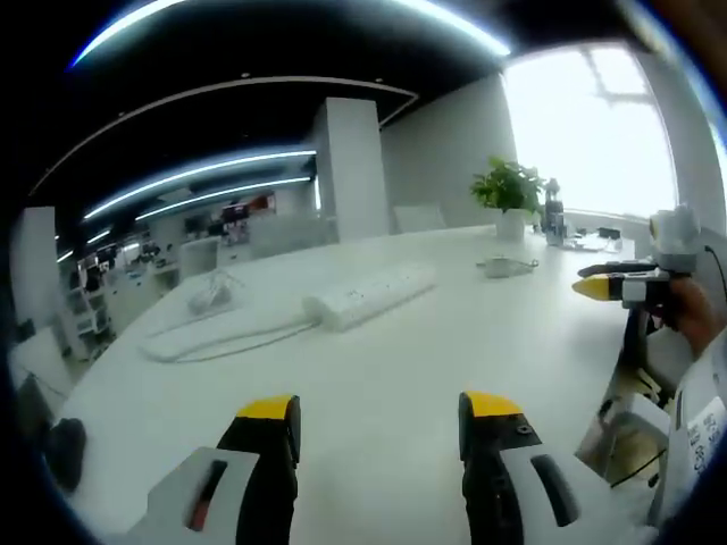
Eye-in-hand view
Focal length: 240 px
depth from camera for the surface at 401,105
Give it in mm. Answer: 2638 mm
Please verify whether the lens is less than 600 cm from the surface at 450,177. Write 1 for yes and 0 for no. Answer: 1
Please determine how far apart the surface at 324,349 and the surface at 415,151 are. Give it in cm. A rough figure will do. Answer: 334 cm
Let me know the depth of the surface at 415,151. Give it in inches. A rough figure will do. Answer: 113 in
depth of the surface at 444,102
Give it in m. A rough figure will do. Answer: 2.19 m
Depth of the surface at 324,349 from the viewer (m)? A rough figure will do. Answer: 0.20 m
